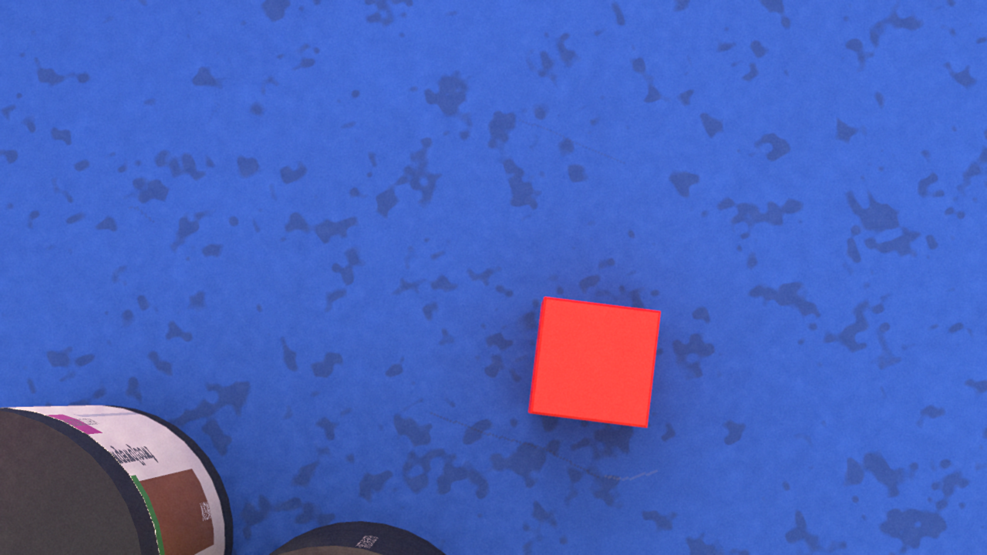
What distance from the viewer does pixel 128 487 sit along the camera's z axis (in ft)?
1.144

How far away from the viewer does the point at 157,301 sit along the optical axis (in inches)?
18.01

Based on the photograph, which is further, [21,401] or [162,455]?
[21,401]

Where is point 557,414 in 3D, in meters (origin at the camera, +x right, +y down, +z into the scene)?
(0.016, 0.033, 0.426)

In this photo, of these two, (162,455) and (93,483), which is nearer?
(93,483)

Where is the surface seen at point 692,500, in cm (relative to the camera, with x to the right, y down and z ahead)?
(5.2, 5.8, 45.4)

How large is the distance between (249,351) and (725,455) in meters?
0.127

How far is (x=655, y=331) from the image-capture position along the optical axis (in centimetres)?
42.8

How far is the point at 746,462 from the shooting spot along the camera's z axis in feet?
1.490

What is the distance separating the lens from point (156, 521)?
0.359 meters

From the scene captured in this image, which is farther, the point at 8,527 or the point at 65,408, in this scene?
the point at 65,408

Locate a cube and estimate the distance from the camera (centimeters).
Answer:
(594, 361), 42.7 centimeters

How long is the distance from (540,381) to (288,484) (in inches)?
2.99

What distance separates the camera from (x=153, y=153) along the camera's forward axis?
460mm

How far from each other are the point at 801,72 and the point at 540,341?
0.104 m

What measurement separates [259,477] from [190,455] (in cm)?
2.7

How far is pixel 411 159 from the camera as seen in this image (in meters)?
0.460
